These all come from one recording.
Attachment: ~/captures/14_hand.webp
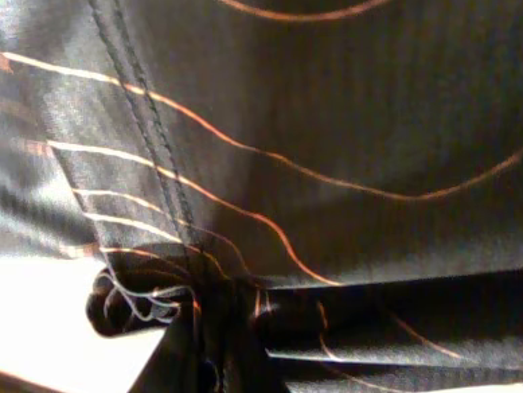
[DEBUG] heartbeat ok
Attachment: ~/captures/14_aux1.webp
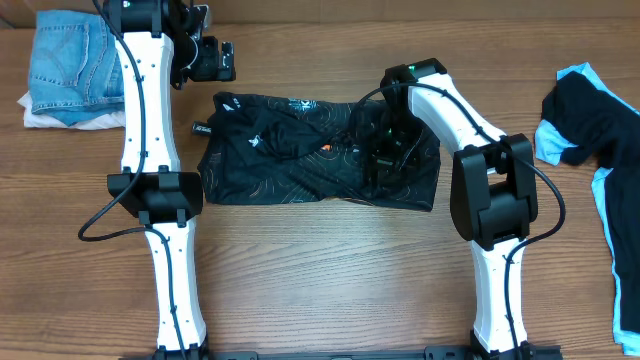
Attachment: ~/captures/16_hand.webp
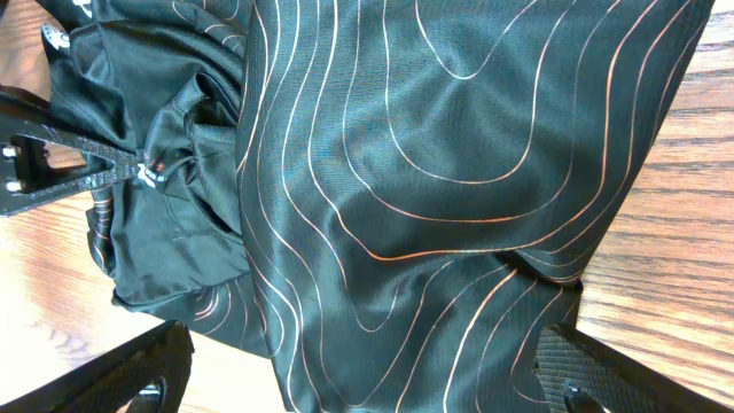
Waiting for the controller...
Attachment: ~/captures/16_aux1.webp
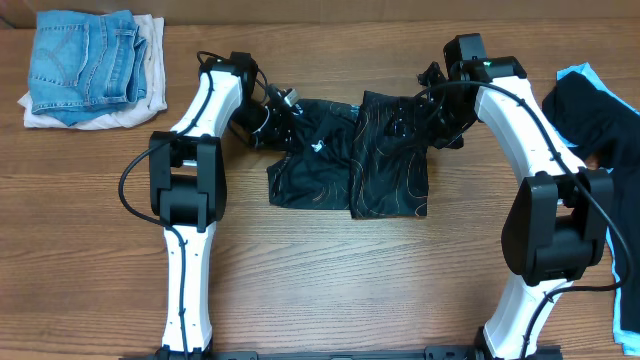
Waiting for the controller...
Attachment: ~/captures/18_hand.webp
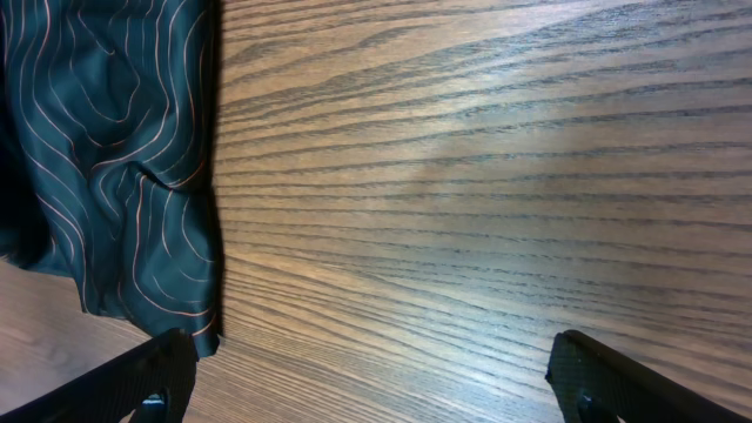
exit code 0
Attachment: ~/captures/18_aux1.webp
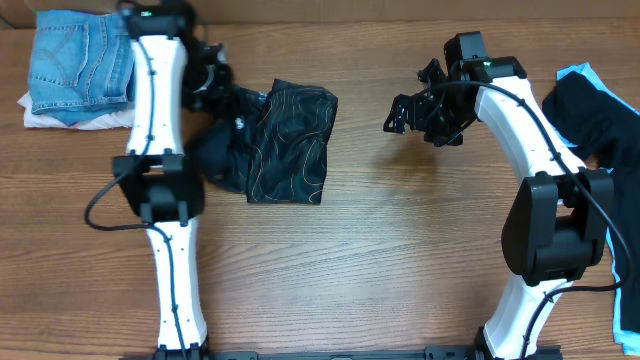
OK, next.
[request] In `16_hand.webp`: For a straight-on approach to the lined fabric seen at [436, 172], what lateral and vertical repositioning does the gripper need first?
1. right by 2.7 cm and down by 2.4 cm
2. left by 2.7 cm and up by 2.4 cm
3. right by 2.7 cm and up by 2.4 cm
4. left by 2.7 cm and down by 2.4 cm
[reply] 3
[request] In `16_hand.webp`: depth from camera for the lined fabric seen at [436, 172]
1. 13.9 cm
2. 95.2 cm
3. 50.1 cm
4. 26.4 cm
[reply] 1
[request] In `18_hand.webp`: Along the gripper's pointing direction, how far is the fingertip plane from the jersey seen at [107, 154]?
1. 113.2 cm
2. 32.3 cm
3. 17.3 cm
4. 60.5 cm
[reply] 3
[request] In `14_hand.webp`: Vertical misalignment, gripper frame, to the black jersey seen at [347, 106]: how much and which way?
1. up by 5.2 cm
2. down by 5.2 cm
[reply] 1
